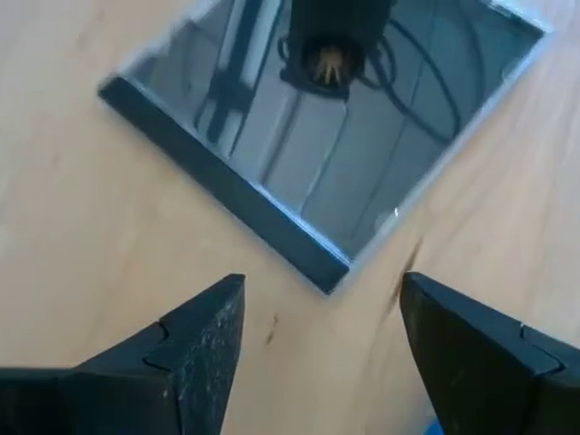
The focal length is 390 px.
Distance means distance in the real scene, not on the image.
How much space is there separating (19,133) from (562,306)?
0.743 feet

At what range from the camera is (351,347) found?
141 millimetres

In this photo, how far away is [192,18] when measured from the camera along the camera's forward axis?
17.7cm

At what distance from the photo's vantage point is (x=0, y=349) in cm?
13.7

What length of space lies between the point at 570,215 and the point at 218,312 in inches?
5.86

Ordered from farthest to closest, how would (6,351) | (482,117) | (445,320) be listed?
(482,117) → (6,351) → (445,320)

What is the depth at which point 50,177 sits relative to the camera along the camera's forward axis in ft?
0.509

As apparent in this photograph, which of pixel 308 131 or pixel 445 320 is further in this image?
pixel 308 131

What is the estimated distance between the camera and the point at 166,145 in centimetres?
15.9

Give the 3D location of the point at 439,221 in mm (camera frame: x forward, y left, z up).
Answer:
(155, -58, -2)

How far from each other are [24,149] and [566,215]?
22.1cm

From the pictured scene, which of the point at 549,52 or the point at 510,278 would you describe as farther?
the point at 549,52

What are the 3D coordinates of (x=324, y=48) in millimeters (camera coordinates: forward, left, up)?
(173, -15, 74)

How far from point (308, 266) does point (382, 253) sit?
0.095 ft

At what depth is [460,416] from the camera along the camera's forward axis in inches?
2.94

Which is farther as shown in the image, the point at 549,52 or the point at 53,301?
the point at 549,52

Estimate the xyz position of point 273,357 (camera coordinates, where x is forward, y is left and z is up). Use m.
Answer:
(0.139, 0.006, -0.050)

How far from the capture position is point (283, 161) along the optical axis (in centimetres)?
15.9

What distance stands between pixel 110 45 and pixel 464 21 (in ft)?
0.524

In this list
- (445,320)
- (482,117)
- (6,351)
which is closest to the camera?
(445,320)

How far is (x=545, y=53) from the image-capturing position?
17.7 cm

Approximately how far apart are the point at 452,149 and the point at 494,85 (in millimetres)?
37

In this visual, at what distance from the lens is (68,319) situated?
140 millimetres
